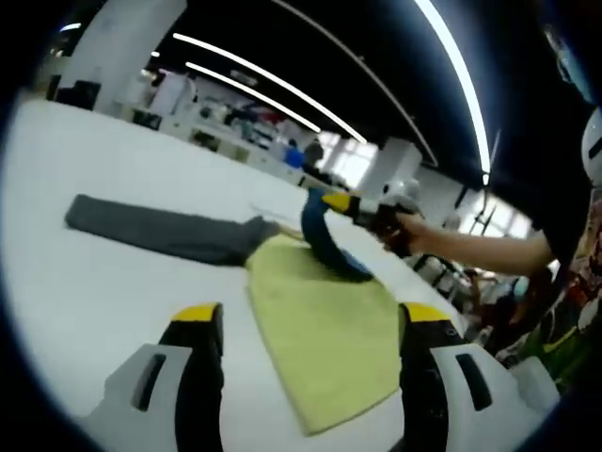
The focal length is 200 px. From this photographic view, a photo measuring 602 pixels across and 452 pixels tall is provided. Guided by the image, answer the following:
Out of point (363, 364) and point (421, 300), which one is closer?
point (363, 364)

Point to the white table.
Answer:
[113, 273]

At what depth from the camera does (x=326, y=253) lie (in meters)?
0.40

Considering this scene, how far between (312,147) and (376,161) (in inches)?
63.75

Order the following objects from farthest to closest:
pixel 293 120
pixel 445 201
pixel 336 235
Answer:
pixel 293 120 → pixel 445 201 → pixel 336 235

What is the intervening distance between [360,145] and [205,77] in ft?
16.75

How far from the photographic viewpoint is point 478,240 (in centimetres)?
28.1

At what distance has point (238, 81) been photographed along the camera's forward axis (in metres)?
4.57

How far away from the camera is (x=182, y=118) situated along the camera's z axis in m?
1.66

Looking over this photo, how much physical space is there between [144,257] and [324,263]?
0.34 m

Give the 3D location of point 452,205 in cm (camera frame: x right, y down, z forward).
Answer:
(336.2, -35.9, 379.8)

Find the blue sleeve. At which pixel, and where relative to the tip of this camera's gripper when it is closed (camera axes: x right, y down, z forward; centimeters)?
[324, 245], offset (3.3, -0.4, 26.0)

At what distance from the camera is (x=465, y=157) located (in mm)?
3121

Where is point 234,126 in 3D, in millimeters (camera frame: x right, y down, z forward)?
(-2139, -2700, 4989)

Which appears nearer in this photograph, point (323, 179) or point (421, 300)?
point (421, 300)

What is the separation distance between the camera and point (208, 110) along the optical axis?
4661 mm

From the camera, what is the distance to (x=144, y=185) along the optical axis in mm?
303

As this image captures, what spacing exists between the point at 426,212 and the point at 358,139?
2804 millimetres

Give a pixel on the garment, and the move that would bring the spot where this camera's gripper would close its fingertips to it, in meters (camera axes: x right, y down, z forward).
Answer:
(324, 325), offset (0.024, 0.095, 0.128)

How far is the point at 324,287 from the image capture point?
34.0 centimetres
